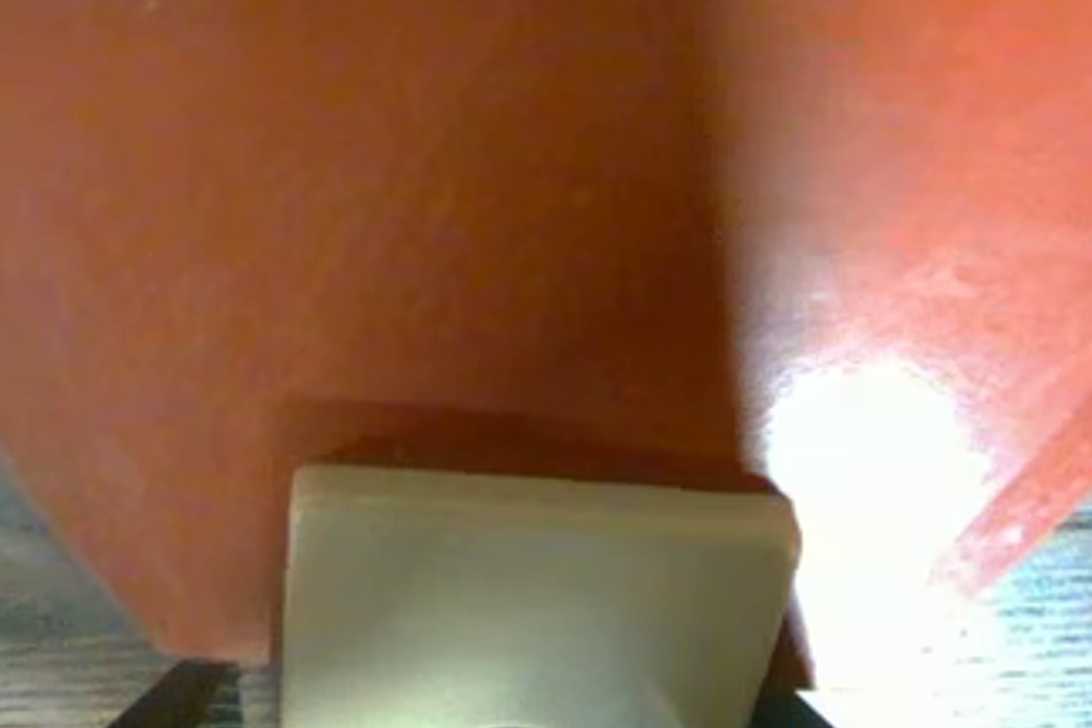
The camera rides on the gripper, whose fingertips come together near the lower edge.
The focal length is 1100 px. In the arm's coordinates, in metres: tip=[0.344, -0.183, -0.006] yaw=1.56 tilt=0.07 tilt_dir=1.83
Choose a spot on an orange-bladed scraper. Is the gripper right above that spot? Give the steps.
Orange-bladed scraper: pixel (534, 79)
Going straight down, the gripper lands at: (453, 710)
Gap right in the image ≈ 0.005 m
Gap up in the image ≈ 0.055 m
Image right, in the arm's axes = (cos(yaw), sin(yaw)) = (cos(1.56), sin(1.56)) = (0.011, 1.000)
Image up, in the arm's axes = (-sin(yaw), cos(yaw)) = (-1.000, 0.011)
Move = gap right · image right + gap up · image up = 0.005 · (0.011, 1.000) + 0.055 · (-1.000, 0.011) = (-0.055, 0.006) m
New position = tip + move = (0.344, -0.183) + (-0.055, 0.006) = (0.289, -0.177) m
Distance to move = √((-0.055)² + 0.006²) = 0.055 m
Lined up (within 0.02 m)? 0.055 ≥ 0.02, so no
